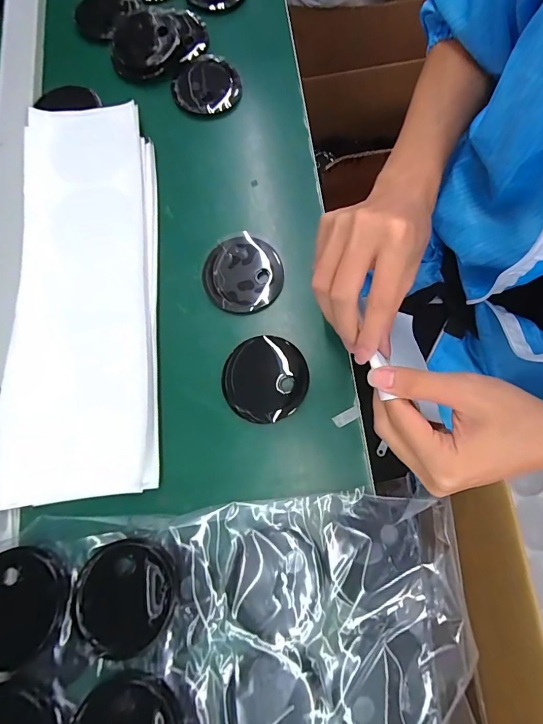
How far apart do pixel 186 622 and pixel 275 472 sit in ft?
0.40

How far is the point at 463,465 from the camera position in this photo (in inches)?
9.60

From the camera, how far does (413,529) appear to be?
339mm

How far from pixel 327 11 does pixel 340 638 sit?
3.070 ft

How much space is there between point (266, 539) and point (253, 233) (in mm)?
278

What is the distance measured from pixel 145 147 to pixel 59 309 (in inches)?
9.39

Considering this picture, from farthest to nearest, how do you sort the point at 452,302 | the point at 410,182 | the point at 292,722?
the point at 452,302
the point at 292,722
the point at 410,182

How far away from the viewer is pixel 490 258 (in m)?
0.32

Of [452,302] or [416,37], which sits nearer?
[452,302]

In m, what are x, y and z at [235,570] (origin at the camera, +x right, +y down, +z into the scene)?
(-0.024, 0.159, 0.347)

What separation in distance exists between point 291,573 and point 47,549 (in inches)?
7.73

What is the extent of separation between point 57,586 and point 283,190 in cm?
40.1

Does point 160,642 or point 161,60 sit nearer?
point 160,642

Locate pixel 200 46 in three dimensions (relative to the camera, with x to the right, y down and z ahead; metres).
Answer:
(-0.085, -0.382, 0.431)

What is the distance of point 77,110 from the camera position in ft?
1.39

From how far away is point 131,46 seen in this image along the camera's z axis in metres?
0.41

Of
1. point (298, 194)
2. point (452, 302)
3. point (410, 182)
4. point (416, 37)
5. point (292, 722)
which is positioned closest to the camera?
point (410, 182)

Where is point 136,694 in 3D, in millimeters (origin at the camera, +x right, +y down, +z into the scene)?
(-93, 236, 347)

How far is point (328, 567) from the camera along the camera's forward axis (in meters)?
0.34

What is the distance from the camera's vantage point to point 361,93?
87.9cm

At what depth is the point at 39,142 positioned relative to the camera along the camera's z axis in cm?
44.7

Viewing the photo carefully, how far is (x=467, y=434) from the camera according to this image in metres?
0.25
